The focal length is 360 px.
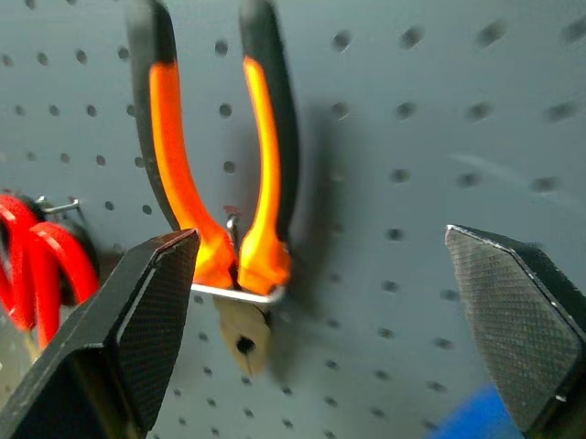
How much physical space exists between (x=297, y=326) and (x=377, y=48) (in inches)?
5.32

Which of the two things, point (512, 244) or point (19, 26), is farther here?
point (19, 26)

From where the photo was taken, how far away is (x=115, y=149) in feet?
0.613

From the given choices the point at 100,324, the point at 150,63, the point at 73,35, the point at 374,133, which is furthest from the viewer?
the point at 73,35

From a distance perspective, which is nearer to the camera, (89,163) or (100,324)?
(100,324)

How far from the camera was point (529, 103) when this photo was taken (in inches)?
4.96

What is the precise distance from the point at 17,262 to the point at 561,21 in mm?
272

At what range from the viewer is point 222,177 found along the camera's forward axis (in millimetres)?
169

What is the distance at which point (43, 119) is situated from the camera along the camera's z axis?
19.6cm

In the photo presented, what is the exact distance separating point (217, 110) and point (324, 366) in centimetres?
14.2

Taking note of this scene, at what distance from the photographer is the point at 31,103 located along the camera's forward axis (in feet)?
0.640

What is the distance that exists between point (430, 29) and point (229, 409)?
237 millimetres

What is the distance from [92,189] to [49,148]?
0.111 feet

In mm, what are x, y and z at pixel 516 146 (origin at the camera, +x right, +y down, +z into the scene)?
(86, -27, 132)

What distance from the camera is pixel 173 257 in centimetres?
8.2

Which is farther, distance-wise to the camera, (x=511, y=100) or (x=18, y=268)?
(x=18, y=268)

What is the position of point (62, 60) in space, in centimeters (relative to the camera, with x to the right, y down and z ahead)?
(-11.3, -8.0, 17.9)

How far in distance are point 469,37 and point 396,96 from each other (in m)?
0.030

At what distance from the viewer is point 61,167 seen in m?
0.204

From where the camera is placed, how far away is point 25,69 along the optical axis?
0.619 ft

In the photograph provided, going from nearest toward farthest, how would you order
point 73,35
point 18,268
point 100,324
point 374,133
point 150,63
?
point 100,324, point 150,63, point 374,133, point 73,35, point 18,268

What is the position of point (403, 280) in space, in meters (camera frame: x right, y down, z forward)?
(0.053, 0.028, 0.162)

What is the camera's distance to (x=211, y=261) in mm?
144
